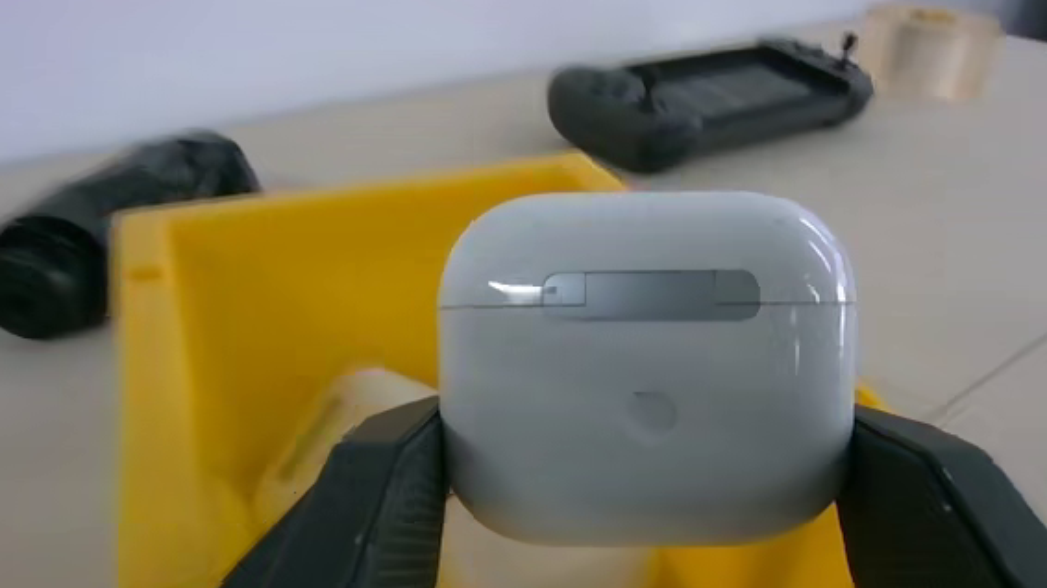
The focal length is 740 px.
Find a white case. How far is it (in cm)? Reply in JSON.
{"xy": [648, 367], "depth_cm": 8.8}
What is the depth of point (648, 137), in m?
0.486
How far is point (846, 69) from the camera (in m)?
0.586
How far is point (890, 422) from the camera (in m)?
0.089
